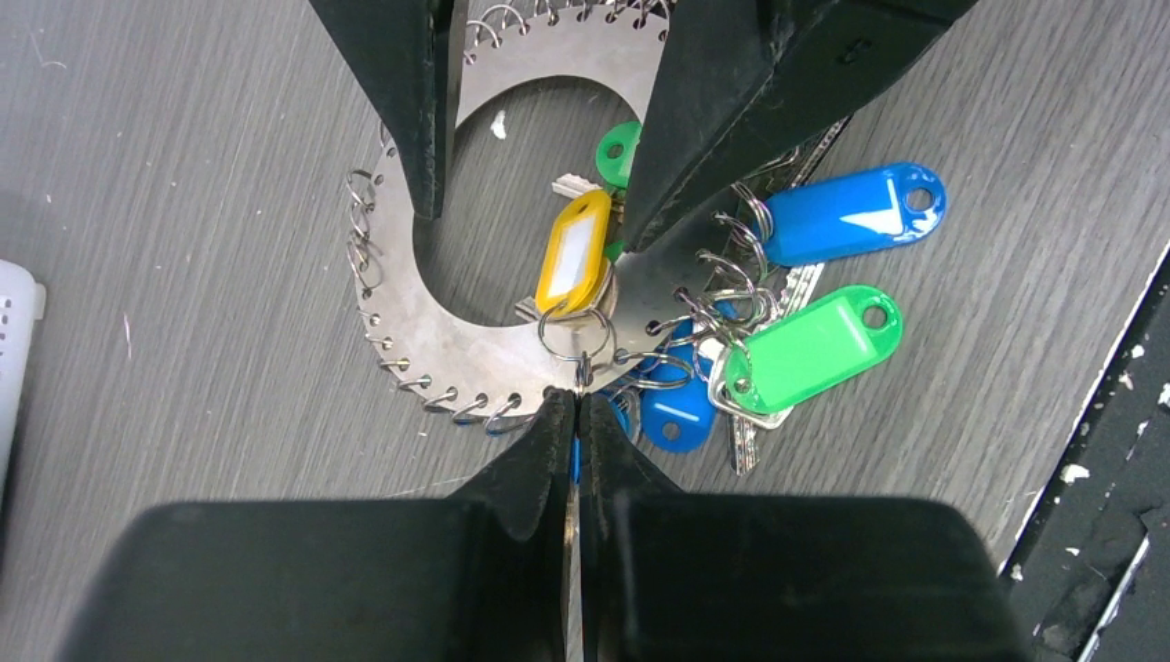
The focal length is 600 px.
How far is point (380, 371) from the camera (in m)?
0.23
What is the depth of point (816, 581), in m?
0.03
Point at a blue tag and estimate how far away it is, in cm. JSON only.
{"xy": [856, 214], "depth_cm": 15.6}
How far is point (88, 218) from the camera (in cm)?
33.4
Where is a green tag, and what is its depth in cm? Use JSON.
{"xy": [814, 345], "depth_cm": 15.7}
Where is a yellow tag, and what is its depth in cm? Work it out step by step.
Position in the image: (573, 253)
Edge pixels: (563, 316), (593, 190)
Apparent span = sqrt((593 - 563)^2 + (316 - 190)^2) = 130 px
Actual span: about 3.9 cm
Depth = focal length * actual span / apparent span = 600 * 3.9 / 130 = 18.0 cm
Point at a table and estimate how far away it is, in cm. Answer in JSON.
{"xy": [164, 275], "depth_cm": 29.9}
